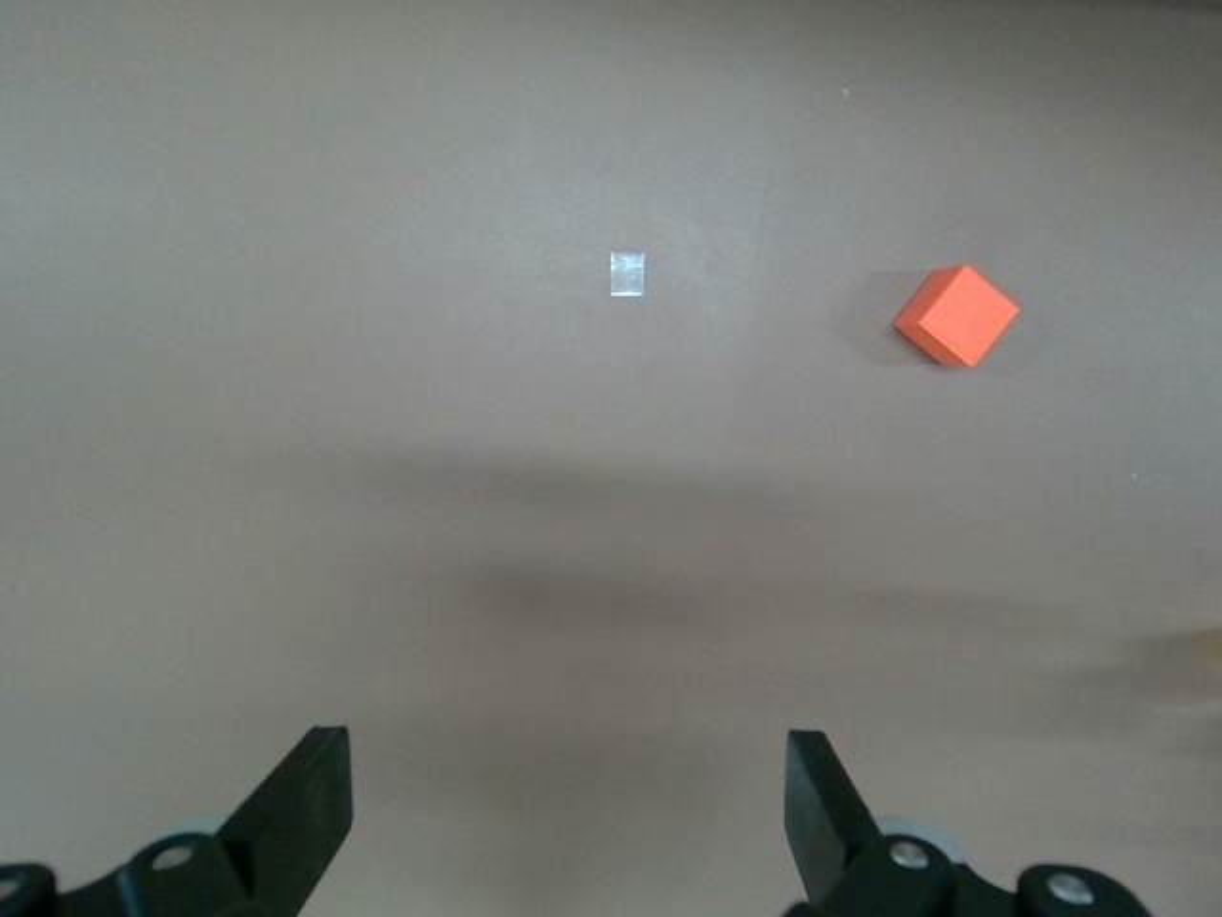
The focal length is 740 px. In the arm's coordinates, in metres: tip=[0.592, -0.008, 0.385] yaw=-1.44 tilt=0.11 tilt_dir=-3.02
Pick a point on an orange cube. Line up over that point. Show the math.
Orange cube: at (957, 316)
Going straight down, the gripper lands at: (603, 447)
Gap right in the image ~ 0.238 m
Gap up in the image ~ 0.093 m
Image right, in the arm's axes = (cos(yaw), sin(yaw)) = (cos(-1.44), sin(-1.44)) = (0.130, -0.991)
Image up, in the arm's axes = (-sin(yaw), cos(yaw)) = (0.991, 0.130)
Move = gap right * image right + gap up * image up = 0.238 * (0.130, -0.991) + 0.093 * (0.991, 0.130) = (0.123, -0.224) m
Goal = tip + move = (0.592, -0.008) + (0.123, -0.224) = (0.715, -0.232) m
Distance to move = sqrt(0.123**2 + (-0.224)**2) = 0.256 m
Lined up to begin with (within 0.02 m)? 0.256 >= 0.02, so no
